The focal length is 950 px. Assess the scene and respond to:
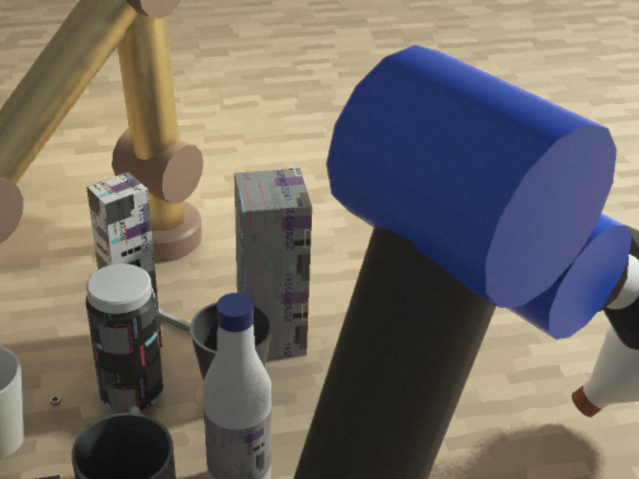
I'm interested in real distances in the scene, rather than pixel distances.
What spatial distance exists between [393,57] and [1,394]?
1.817 feet

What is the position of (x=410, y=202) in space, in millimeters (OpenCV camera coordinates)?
(43, -18, 457)

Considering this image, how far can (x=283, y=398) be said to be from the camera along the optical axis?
0.998 metres

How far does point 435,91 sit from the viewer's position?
462mm

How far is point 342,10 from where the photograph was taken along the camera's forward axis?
181.9 centimetres

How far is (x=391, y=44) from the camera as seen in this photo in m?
1.703

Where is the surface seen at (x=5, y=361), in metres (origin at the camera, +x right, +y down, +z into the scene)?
(-0.307, 0.120, 0.913)

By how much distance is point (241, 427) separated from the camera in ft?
2.651

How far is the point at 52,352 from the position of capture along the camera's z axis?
1.040m

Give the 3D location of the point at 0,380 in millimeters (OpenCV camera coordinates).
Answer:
(-317, 141, 928)

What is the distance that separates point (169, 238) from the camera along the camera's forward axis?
116.0 centimetres

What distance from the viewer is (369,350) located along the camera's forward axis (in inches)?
19.71

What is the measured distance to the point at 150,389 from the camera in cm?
96.1
